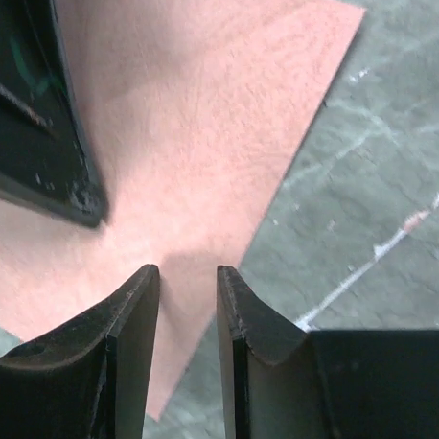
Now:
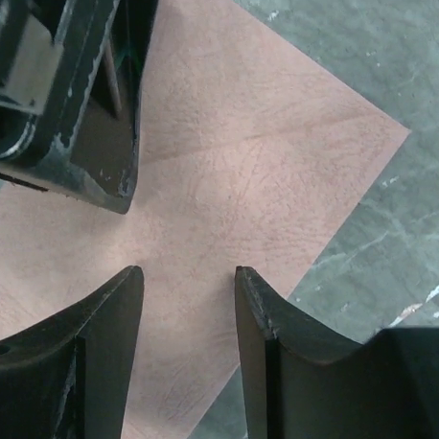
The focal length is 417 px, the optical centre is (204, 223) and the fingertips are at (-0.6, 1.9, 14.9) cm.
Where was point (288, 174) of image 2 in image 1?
[235, 88]
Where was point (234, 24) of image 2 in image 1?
out of view
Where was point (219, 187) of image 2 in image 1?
[169, 116]
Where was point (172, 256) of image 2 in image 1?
[138, 193]
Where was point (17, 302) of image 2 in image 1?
[13, 253]
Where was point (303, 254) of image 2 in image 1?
[269, 171]
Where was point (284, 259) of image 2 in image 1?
[249, 179]
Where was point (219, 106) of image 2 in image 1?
[159, 36]
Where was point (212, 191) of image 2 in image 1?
[163, 121]
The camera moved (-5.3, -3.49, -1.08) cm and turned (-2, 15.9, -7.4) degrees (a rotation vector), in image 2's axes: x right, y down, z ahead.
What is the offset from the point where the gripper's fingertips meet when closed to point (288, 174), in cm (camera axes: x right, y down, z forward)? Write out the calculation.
Same point in image 1: (235, 88)
Lens distortion: small
With the camera's turn undone = (235, 88) rotated by (2, -15.9, 7.4) degrees = (137, 68)
Disparity in x = 137 - 288 = -151 px
Pixels from centre = 137 - 204 = -67 px
Depth = (focal length * move right - pixels from centre * move ahead) / disparity = (417 * (-5.3) - (-67) * (-1.08)) / (-151) = (-2210.1 - 72.36) / (-151) = -2282.46 / (-151) = 15.1 cm
Right of the camera = (x - centre x) * depth / focal length = (288 - 204) * 15.1 / 417 = 3.0 cm
Down from the camera = (y - centre y) * depth / focal length = (174 - 223) * 15.1 / 417 = -1.8 cm
Offset = (right, down, depth) - fingertips = (3.0, -1.8, 15.1) - (-0.6, 1.9, 14.9) = (3.6, -3.7, 0.2) cm
Between the fingers? no
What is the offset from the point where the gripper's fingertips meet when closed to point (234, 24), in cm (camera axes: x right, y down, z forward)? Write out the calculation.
Same point in image 1: out of view, so can't triangulate
Depth by eye ~ 14.7 cm
Right of the camera = (x - centre x) * depth / focal length = (234 - 204) * 14.7 / 417 = 1.1 cm
Down from the camera = (y - centre y) * depth / focal length = (24 - 223) * 14.7 / 417 = -7.0 cm
Offset = (right, down, depth) - fingertips = (1.1, -7.0, 14.7) - (-0.6, 1.9, 14.9) = (1.7, -8.9, -0.2) cm
Between the fingers? no
